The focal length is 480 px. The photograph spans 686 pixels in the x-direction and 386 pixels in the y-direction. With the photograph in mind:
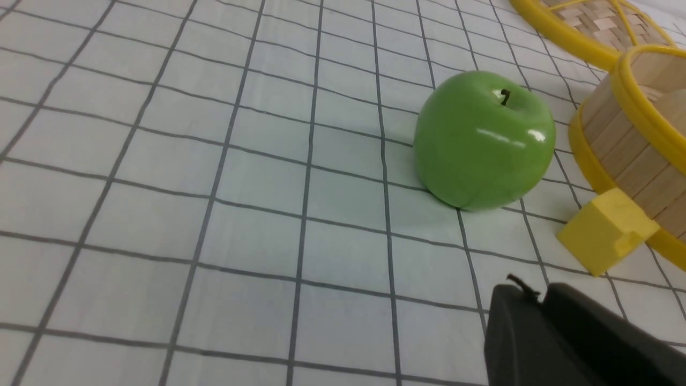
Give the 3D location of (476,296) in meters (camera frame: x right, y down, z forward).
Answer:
(0.068, 0.051, 0.255)

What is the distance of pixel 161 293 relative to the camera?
0.205m

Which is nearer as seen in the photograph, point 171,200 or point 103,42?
point 171,200

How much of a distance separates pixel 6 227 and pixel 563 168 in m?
0.346

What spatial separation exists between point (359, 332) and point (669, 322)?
0.643 feet

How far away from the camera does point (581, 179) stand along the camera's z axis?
14.25 inches

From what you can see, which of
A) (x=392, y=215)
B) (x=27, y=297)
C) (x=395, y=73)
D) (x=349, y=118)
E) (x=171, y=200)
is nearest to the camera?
(x=27, y=297)

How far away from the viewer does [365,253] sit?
0.827ft

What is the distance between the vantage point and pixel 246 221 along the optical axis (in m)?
0.243

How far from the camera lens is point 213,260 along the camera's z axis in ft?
0.732

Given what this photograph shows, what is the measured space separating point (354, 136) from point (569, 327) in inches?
9.09

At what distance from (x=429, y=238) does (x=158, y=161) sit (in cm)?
15.1

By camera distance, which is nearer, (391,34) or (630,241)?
(630,241)

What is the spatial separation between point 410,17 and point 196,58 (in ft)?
0.751

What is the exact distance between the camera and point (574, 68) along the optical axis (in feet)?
1.628

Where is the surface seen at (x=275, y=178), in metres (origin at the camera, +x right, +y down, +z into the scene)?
(-0.039, -0.011, 0.269)

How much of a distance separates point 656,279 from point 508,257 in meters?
0.108

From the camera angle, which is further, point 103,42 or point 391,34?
point 391,34

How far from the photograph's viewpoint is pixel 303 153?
0.950 ft

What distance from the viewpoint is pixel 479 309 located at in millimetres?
250

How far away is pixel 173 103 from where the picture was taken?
28.5 centimetres

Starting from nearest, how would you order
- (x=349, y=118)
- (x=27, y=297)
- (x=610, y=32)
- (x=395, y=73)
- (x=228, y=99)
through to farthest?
(x=27, y=297), (x=228, y=99), (x=349, y=118), (x=395, y=73), (x=610, y=32)

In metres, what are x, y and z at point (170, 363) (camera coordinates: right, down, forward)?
(-0.067, 0.063, 0.187)
